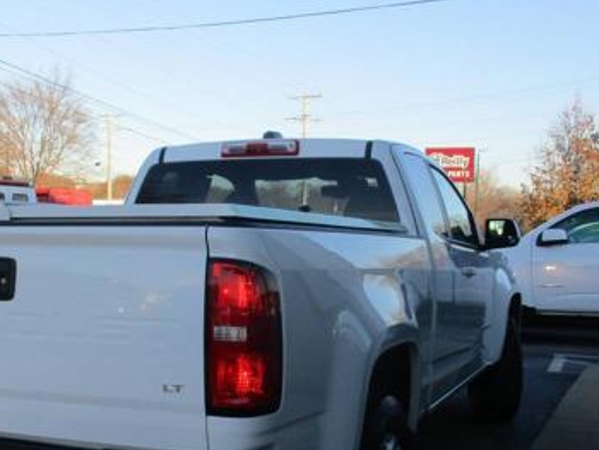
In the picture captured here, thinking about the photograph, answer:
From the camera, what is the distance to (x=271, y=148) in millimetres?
4747

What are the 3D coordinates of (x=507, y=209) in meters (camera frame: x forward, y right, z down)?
(58.50, 13.44, -0.95)

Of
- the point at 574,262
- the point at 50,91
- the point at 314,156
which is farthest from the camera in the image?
the point at 50,91

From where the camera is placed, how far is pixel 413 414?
389 cm

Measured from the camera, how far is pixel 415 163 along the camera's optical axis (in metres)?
4.94

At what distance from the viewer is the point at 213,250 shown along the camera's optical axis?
2.51m

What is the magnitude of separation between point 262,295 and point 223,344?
183 mm

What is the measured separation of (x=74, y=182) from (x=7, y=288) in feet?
163

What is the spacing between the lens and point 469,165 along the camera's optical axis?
41153 mm

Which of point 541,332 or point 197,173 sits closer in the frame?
point 197,173

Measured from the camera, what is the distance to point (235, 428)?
2.50 meters

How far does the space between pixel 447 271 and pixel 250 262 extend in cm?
240

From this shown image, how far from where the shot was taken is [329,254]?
9.73 feet

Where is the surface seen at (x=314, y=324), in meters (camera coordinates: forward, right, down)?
(2.75, 0.04, 0.31)

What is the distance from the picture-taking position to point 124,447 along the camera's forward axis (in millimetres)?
2616

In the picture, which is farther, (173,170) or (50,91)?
(50,91)

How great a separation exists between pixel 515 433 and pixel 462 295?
1.93m

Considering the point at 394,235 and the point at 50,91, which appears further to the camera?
the point at 50,91

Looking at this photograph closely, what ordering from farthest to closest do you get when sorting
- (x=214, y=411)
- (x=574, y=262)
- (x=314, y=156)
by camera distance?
(x=574, y=262)
(x=314, y=156)
(x=214, y=411)

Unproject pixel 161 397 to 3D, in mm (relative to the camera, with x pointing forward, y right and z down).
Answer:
(2539, -408, 513)

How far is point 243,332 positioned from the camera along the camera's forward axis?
250cm

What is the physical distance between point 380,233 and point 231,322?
136 cm

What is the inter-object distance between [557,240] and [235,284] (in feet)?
29.3
